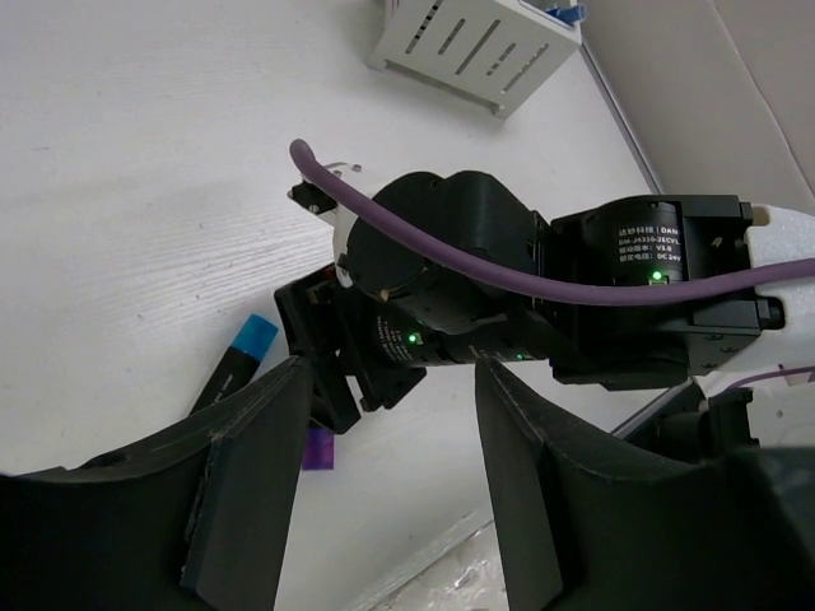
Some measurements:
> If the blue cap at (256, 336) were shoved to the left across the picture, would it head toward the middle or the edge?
the edge
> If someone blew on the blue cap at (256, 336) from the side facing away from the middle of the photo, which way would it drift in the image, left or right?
right
